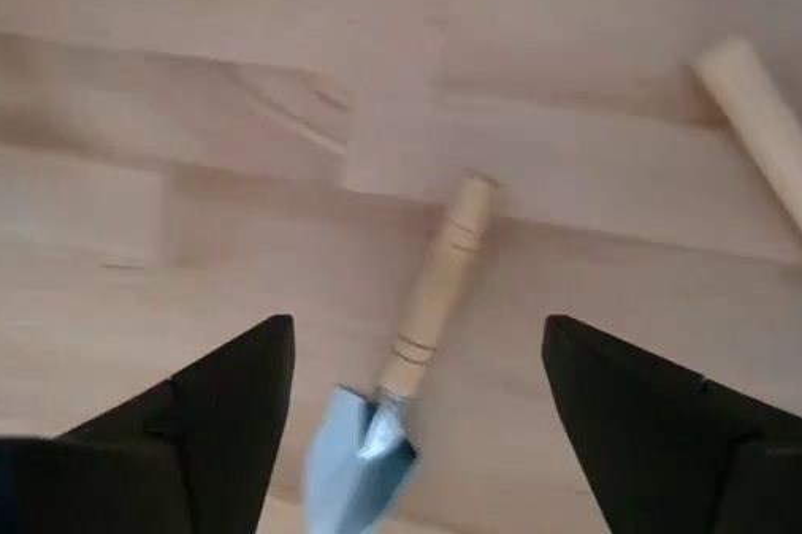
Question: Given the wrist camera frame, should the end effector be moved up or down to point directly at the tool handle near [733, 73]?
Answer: Up.

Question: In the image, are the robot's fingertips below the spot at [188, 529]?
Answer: No.

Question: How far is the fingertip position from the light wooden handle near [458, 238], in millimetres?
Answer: 95mm.

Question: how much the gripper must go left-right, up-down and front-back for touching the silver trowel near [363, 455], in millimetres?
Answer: Left by 16mm, down by 101mm and forward by 80mm.

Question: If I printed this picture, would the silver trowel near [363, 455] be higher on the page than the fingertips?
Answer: No.

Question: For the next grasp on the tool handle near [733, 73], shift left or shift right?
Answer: Right.

